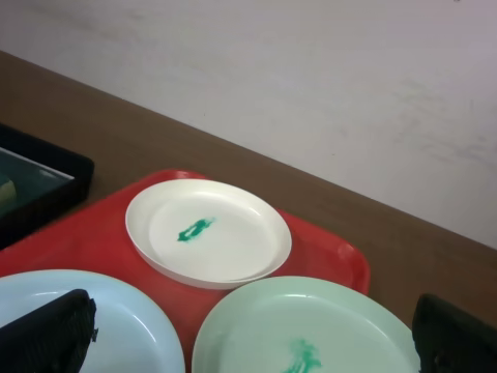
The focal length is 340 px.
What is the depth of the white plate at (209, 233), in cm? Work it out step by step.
Actual size: about 18.6 cm
Edge pixels: (126, 222), (290, 245)
Size in the image = sqrt((290 - 126)^2 + (245 - 222)^2) = 166 px
Depth = focal length * actual size / size in the image = 340 * 18.6 / 166 = 38.1 cm
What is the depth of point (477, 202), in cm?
54.9
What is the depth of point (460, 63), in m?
0.489
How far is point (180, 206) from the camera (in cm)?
42.5
